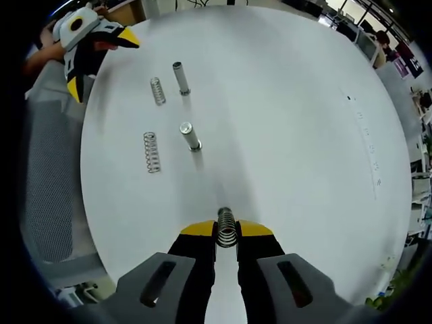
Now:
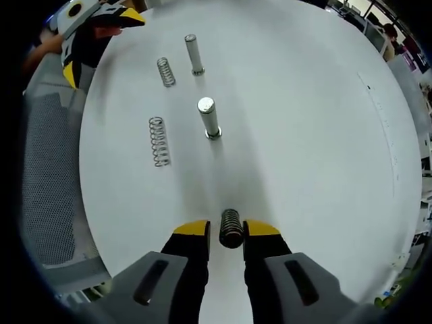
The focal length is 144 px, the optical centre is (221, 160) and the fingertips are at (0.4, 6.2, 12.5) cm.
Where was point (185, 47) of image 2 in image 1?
[173, 72]
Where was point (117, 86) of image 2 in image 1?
[115, 100]
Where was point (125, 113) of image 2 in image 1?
[122, 125]
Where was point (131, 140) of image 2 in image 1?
[127, 150]
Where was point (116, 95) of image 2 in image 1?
[114, 108]
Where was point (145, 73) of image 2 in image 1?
[139, 90]
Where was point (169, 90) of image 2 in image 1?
[160, 107]
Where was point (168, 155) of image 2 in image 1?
[158, 163]
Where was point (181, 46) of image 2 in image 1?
[170, 70]
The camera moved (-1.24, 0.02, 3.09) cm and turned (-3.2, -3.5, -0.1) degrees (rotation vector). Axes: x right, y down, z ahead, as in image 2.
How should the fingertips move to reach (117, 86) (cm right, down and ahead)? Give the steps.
In image 1: (115, 100)
Lens distortion: too large to triangulate
Depth ≈ 16.2 cm
Right of the camera ≈ -16.6 cm
Down from the camera ≈ -11.7 cm
From the fingertips = (right, down, depth) - fingertips = (-16.6, -11.7, 16.2) - (0.4, 6.2, 12.5) = (-17.0, -17.9, 3.7) cm
Would the fingertips close on that exact spot? no
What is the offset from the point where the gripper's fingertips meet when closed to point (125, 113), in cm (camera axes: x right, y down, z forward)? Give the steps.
In image 1: (122, 125)
Lens distortion: too large to triangulate
Depth ≈ 15.3 cm
Right of the camera ≈ -12.8 cm
Down from the camera ≈ -6.3 cm
From the fingertips = (right, down, depth) - fingertips = (-12.8, -6.3, 15.3) - (0.4, 6.2, 12.5) = (-13.2, -12.5, 2.8) cm
Would the fingertips close on that exact spot? no
